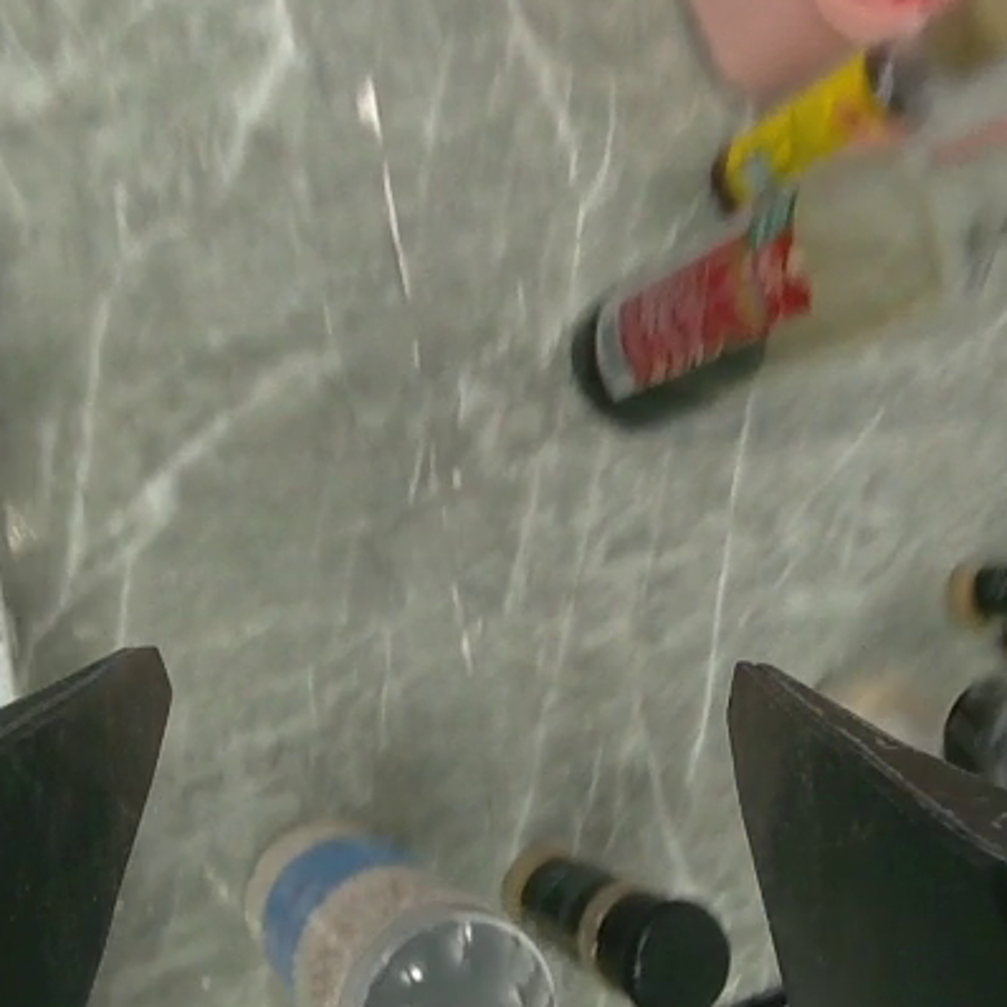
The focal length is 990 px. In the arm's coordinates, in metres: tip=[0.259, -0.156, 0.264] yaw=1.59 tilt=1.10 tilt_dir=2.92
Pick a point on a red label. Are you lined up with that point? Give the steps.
Red label: at (722, 302)
Spot straight below the gripper: (190, 704)
Offset right in the image: about 0.151 m
Offset up in the image: about 0.139 m
Image right, in the arm's axes = (cos(yaw), sin(yaw)) = (cos(1.59), sin(1.59)) = (-0.019, 1.000)
Image up, in the arm's axes = (-sin(yaw), cos(yaw)) = (-1.000, -0.019)
Move = offset right * image right + offset up * image up = 0.151 * (-0.019, 1.000) + 0.139 * (-1.000, -0.019) = (-0.142, 0.148) m
Goal = tip + move = (0.259, -0.156) + (-0.142, 0.148) = (0.117, -0.008) m
Distance to move = sqrt((-0.142)^2 + 0.148^2) = 0.205 m
Lined up (within 0.02 m)? 0.205 >= 0.02, so no
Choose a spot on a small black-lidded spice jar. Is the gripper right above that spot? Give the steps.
Small black-lidded spice jar: at (654, 947)
Spot straight below the gripper: (190, 704)
Offset right in the image: about 0.134 m
Offset up in the image: about -0.077 m
Image right, in the arm's axes = (cos(yaw), sin(yaw)) = (cos(1.59), sin(1.59)) = (-0.019, 1.000)
Image up, in the arm's axes = (-sin(yaw), cos(yaw)) = (-1.000, -0.019)
Move = offset right * image right + offset up * image up = 0.134 * (-0.019, 1.000) + (-0.077) * (-1.000, -0.019) = (0.074, 0.135) m
Goal = tip + move = (0.259, -0.156) + (0.074, 0.135) = (0.333, -0.021) m
Distance to move = sqrt(0.074^2 + 0.135^2) = 0.154 m
Lined up (within 0.02 m)? 0.154 >= 0.02, so no
